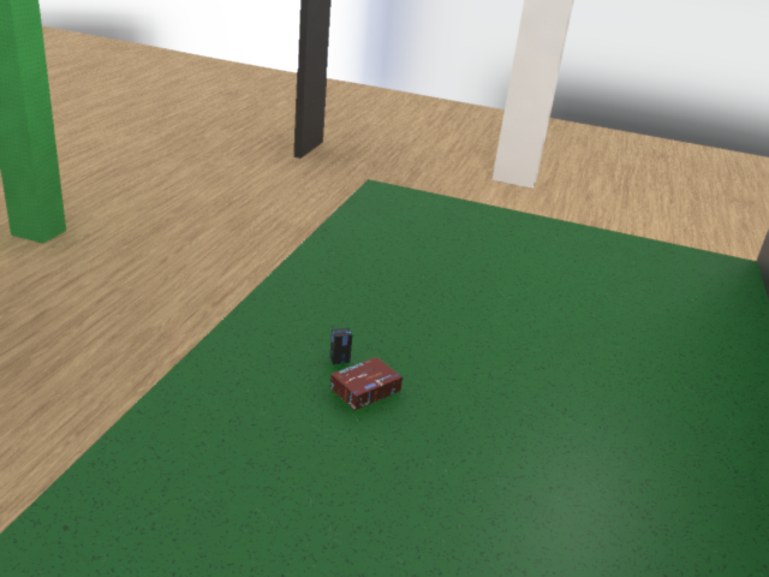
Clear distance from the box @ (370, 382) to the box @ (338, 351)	3.7 centimetres
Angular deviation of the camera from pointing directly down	61 deg
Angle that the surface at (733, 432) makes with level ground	0 deg
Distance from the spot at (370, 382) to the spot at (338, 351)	9.4 centimetres
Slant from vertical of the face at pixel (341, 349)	0 deg
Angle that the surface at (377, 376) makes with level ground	0 deg
